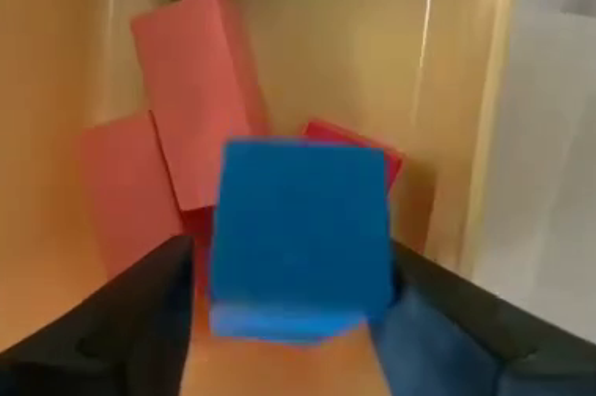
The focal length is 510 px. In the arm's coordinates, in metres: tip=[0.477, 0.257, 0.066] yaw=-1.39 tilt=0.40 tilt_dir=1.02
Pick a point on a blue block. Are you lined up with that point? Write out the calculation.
Blue block: at (301, 245)
Going straight down, the gripper lands at: (283, 259)
Gap right in the image ≈ 0.009 m
Gap up in the image ≈ 0.010 m
Image right, in the arm's axes = (cos(yaw), sin(yaw)) = (cos(-1.39), sin(-1.39)) = (0.180, -0.984)
Image up, in the arm's axes = (-sin(yaw), cos(yaw)) = (0.984, 0.180)
Move = gap right * image right + gap up * image up = 0.009 * (0.180, -0.984) + 0.010 * (0.984, 0.180) = (0.011, -0.007) m
New position = tip + move = (0.477, 0.257) + (0.011, -0.007) = (0.488, 0.250) m
Distance to move = sqrt(0.011^2 + (-0.007)^2) = 0.013 m
Lined up (within 0.02 m)? 0.013 < 0.02, so yes
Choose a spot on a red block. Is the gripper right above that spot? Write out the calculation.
Red block: at (132, 205)
Going straight down, the gripper lands at: (283, 259)
Gap right in the image ≈ -0.054 m
Gap up in the image ≈ 0.004 m
Image right, in the arm's axes = (cos(yaw), sin(yaw)) = (cos(-1.39), sin(-1.39)) = (0.180, -0.984)
Image up, in the arm's axes = (-sin(yaw), cos(yaw)) = (0.984, 0.180)
Move = gap right * image right + gap up * image up = -0.054 * (0.180, -0.984) + 0.004 * (0.984, 0.180) = (-0.006, 0.054) m
New position = tip + move = (0.477, 0.257) + (-0.006, 0.054) = (0.471, 0.311) m
Distance to move = sqrt((-0.006)^2 + 0.054^2) = 0.054 m
Lined up (within 0.02 m)? 0.054 >= 0.02, so no
